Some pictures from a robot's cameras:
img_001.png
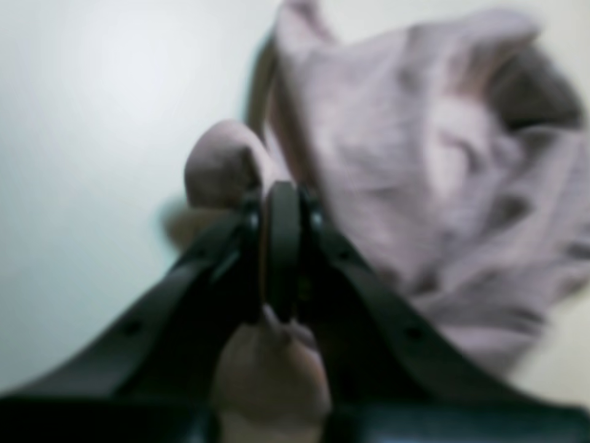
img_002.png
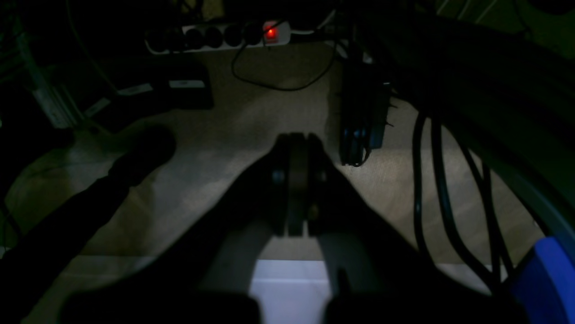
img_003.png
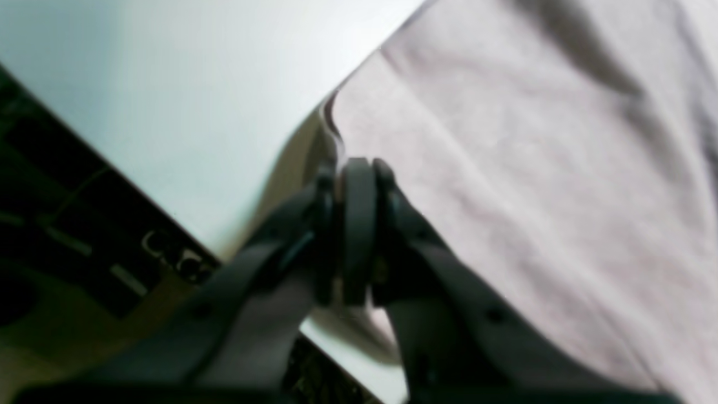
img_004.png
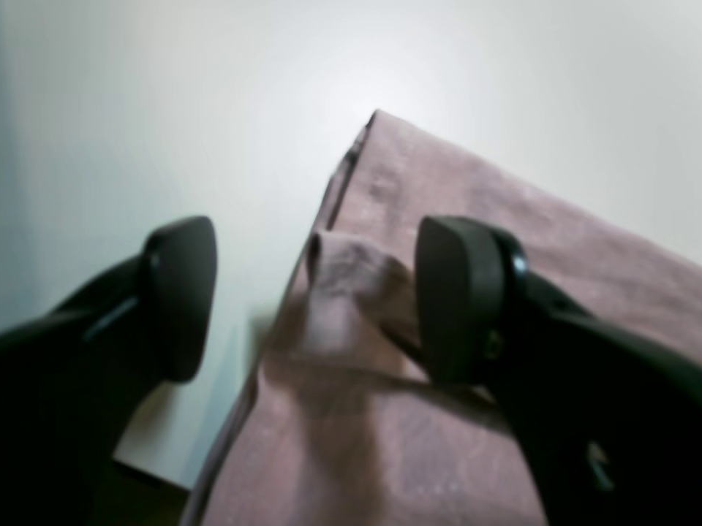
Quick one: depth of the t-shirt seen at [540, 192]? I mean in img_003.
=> 7.0 inches.
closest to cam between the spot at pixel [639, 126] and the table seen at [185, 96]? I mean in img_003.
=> The table seen at [185, 96].
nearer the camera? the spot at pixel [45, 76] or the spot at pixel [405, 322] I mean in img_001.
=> The spot at pixel [405, 322].
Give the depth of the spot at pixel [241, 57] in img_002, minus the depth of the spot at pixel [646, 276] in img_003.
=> 11.2 inches.
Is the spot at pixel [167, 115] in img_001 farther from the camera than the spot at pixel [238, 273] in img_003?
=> Yes.
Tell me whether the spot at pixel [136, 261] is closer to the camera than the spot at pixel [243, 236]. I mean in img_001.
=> No.
